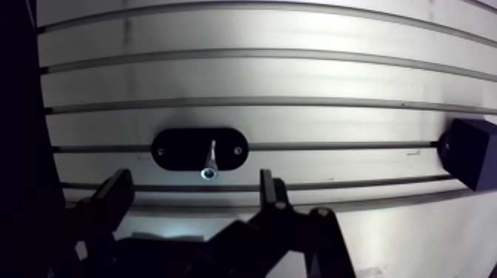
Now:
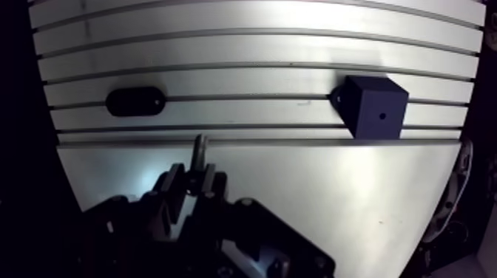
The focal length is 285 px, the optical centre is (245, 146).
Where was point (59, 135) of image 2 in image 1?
[65, 191]
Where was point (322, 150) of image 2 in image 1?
[422, 207]
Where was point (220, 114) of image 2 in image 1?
[320, 170]
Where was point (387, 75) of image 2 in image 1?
[485, 117]
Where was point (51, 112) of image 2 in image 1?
[55, 155]
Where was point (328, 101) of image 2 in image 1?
[435, 149]
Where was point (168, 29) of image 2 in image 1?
[261, 43]
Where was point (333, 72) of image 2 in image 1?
[441, 114]
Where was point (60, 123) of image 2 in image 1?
[68, 173]
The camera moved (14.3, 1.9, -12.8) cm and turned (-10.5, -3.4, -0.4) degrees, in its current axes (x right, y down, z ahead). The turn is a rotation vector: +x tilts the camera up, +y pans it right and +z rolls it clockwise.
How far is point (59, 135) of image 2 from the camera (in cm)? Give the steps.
Same point in image 1: (65, 191)
Lens distortion: too large to triangulate
Depth by eye ≈ 46.6 cm
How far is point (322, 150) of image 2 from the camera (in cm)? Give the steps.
Same point in image 1: (422, 207)
Lens distortion: too large to triangulate
Depth by eye ≈ 46.1 cm
